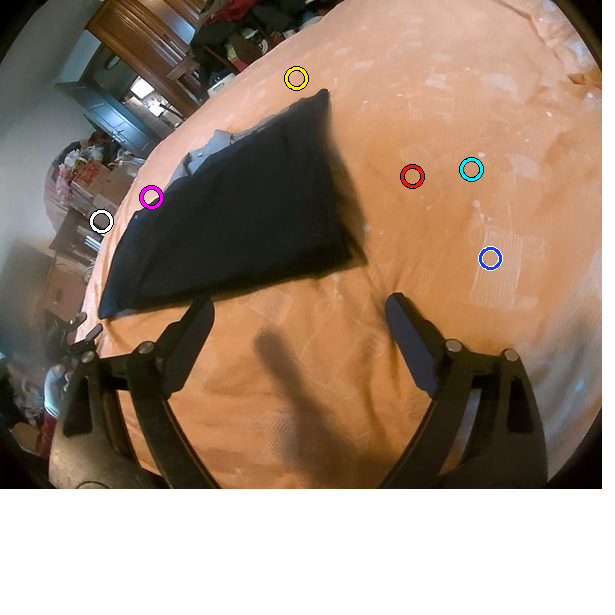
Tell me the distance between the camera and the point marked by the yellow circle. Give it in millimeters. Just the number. 342
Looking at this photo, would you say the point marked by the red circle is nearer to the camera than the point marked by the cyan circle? no
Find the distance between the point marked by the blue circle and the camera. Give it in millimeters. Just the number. 71
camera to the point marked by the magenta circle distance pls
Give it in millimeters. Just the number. 481
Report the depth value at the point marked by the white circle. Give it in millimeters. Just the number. 1348
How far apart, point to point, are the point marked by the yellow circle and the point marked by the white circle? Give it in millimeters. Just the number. 1877
